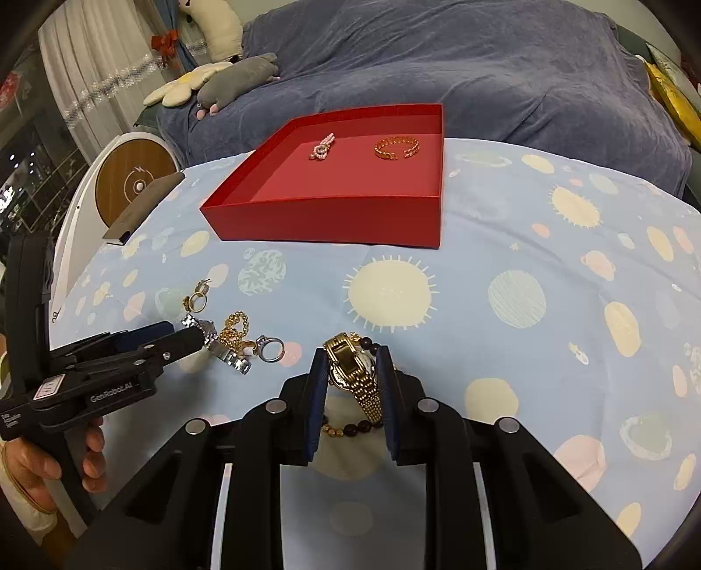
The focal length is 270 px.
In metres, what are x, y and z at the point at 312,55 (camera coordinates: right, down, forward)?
(-0.184, -1.089, 0.933)

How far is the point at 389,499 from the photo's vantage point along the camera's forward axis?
111mm

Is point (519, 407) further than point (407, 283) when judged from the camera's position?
No

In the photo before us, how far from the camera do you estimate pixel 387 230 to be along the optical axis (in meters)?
0.207

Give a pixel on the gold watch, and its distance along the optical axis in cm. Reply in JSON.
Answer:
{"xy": [352, 366], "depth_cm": 12.4}

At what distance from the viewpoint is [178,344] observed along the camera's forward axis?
5.92 inches

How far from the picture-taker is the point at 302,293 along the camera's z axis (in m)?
0.212

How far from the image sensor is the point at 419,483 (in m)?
0.113

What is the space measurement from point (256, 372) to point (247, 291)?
0.079 meters

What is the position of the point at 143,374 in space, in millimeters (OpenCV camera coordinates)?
(-108, 47, 104)

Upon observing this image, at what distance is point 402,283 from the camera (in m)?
0.197

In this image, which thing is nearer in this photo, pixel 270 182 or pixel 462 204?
pixel 462 204

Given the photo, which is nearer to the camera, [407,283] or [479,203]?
[407,283]

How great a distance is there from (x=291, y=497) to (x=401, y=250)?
0.644 ft

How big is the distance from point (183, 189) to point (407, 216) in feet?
1.518

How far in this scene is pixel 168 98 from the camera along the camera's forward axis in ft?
2.707

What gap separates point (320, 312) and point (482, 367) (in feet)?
0.390

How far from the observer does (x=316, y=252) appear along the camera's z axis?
0.235 metres
